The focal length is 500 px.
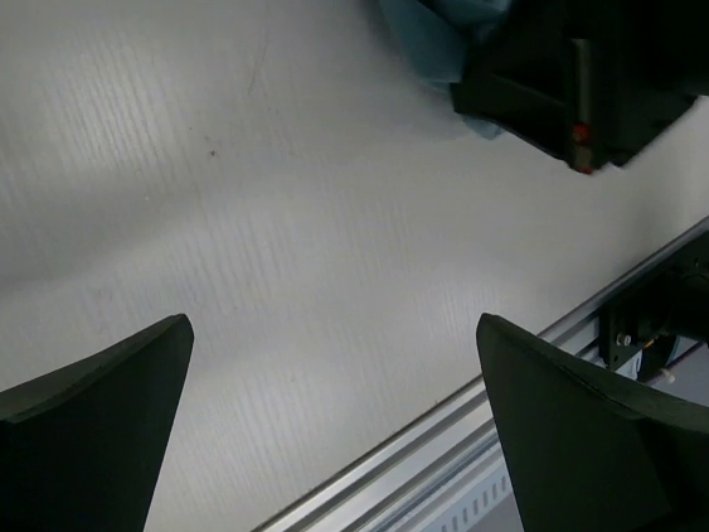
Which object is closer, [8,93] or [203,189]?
[8,93]

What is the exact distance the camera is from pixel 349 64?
0.233 m

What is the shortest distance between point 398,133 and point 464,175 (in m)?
0.057

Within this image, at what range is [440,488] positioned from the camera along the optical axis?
354 millimetres

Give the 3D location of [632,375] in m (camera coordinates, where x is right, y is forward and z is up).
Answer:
(0.281, 0.503, -0.110)

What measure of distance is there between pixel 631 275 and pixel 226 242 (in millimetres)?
381

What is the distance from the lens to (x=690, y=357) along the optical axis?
568mm

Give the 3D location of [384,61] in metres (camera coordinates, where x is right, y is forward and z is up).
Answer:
(0.015, 0.244, 0.101)

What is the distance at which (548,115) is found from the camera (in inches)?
8.02

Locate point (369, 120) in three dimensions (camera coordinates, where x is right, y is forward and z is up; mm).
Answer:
(7, 248, 73)

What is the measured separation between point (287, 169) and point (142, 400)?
0.456ft

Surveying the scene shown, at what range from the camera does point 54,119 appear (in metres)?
0.171

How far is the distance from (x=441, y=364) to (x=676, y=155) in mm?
304

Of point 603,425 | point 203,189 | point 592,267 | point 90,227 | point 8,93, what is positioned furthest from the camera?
point 592,267

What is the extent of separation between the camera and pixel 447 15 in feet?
0.709

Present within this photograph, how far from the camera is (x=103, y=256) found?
0.192 metres

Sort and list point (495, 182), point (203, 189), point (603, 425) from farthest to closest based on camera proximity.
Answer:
point (495, 182) → point (203, 189) → point (603, 425)

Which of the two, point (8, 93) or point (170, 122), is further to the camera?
point (170, 122)

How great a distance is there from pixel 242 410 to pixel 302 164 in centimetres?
12.5

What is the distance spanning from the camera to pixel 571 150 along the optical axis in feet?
0.591

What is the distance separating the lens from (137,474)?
0.111 meters

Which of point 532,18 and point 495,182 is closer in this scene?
point 532,18

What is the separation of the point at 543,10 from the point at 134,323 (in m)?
0.198
